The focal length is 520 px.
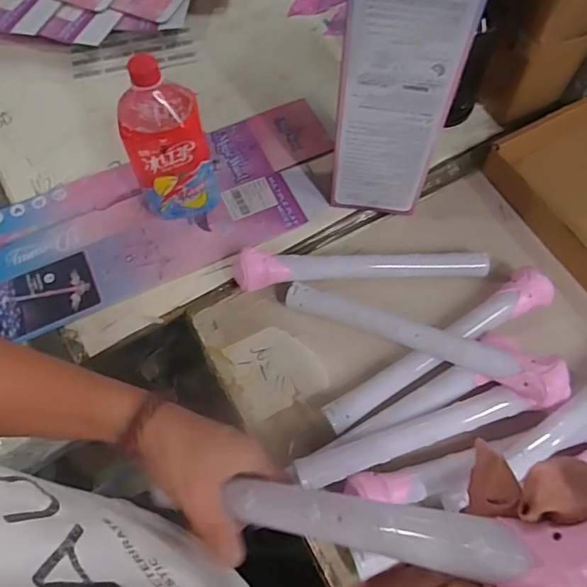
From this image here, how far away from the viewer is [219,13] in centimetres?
88.3

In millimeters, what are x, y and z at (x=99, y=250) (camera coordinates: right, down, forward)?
(-251, -56, 672)

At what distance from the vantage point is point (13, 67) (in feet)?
2.79

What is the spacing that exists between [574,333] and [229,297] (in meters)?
0.43

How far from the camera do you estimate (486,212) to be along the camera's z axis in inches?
27.32

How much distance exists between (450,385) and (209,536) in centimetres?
33.5

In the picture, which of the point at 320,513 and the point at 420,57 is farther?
the point at 420,57

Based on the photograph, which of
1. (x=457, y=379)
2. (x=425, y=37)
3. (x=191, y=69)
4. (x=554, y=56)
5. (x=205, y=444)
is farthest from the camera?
(x=191, y=69)

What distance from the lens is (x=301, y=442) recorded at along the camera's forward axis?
0.57m

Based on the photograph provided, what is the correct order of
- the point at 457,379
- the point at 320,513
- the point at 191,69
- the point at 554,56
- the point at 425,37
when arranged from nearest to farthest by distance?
the point at 320,513 < the point at 425,37 < the point at 457,379 < the point at 554,56 < the point at 191,69

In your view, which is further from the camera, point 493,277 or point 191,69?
point 191,69

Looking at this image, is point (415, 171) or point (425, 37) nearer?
point (425, 37)

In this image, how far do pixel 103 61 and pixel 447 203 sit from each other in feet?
1.91

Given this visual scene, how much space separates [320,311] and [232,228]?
0.17m

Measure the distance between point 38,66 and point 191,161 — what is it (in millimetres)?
455

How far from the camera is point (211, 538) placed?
0.33m

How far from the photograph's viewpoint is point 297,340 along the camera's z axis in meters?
0.63

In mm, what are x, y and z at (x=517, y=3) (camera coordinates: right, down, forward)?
(276, -357, 638)

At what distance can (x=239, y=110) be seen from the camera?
2.542ft

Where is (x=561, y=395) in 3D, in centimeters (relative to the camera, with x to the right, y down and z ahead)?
(27.3, 10.4, 52.9)

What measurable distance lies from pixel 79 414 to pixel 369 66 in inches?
15.41

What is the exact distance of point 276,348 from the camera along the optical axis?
0.62m

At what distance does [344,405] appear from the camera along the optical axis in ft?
1.85
